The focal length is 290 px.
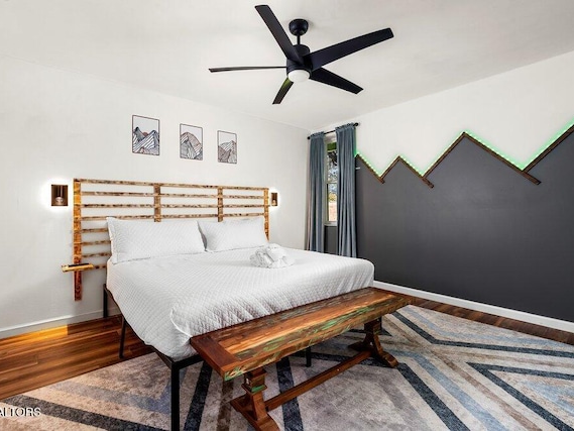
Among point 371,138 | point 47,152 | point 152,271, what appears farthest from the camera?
point 371,138

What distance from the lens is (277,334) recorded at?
163 centimetres

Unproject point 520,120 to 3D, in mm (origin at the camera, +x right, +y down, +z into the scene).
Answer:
(2382, -974, 3103)

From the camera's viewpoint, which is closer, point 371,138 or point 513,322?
point 513,322

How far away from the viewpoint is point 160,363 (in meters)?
2.15

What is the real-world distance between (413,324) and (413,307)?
1.81ft

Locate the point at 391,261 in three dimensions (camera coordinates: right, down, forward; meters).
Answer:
(1.47, 0.65, 4.18)

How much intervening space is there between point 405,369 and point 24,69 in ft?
13.7

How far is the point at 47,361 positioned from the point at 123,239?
111 centimetres

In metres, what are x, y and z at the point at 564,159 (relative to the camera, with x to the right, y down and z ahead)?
(2.61, -0.52, 2.87)

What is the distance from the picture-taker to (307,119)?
4.59 m

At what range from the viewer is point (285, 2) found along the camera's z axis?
2005 mm

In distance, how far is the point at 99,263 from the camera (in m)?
3.02

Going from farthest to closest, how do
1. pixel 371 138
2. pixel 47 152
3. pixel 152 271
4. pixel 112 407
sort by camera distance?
pixel 371 138, pixel 47 152, pixel 152 271, pixel 112 407

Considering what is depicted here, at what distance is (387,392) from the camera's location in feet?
6.16

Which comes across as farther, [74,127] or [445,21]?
[74,127]

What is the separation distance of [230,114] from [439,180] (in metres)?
2.90

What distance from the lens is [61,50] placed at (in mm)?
2488

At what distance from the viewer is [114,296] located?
2432 mm

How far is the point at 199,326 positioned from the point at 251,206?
2.87 m

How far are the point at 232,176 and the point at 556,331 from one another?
392 cm

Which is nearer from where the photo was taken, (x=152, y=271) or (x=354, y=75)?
(x=152, y=271)

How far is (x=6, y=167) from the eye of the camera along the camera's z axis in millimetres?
2533
